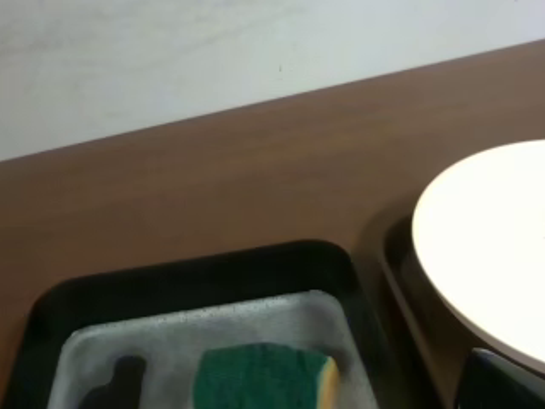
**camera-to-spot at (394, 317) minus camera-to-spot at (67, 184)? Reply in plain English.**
About -19.5 cm.

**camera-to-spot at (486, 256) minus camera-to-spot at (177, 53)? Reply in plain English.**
About -21.7 cm.

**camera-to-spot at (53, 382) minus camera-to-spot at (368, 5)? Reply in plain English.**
About -28.7 cm.

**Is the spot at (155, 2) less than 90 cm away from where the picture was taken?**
Yes.

